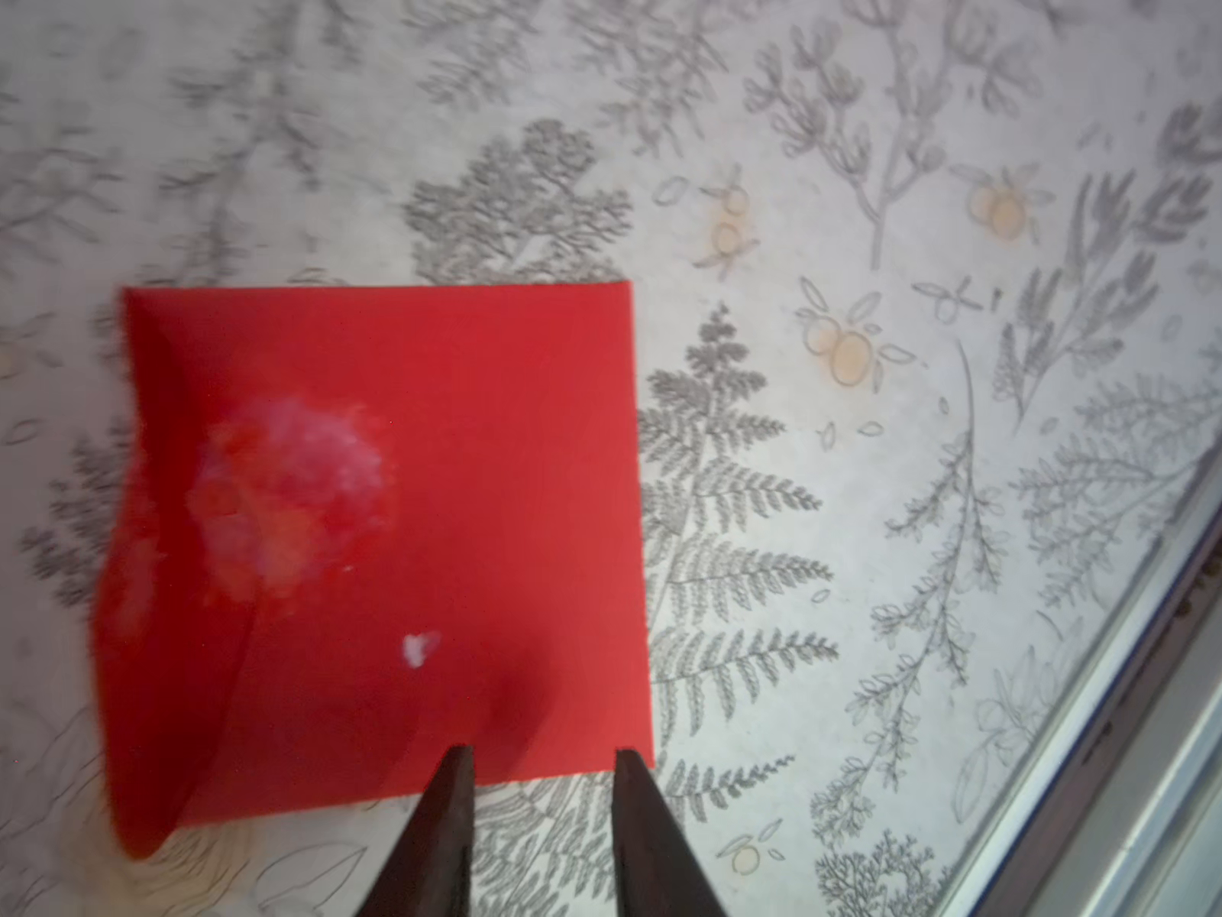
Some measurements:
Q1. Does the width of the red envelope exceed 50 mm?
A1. yes

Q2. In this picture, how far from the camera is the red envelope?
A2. 115 mm

